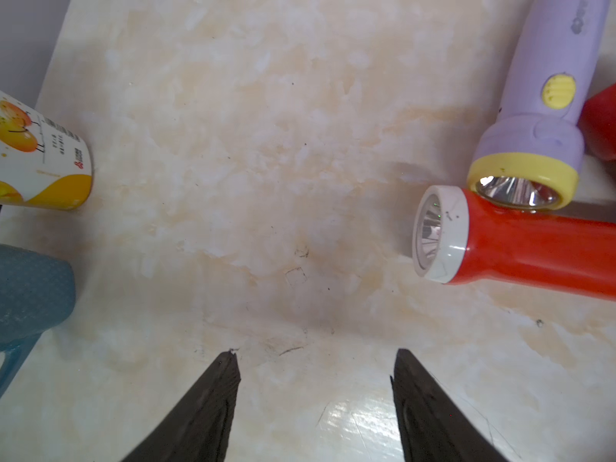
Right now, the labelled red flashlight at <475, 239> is 3.4 in from the gripper tips.
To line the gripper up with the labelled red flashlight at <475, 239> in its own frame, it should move 2.9 in to the right and 1.2 in up.
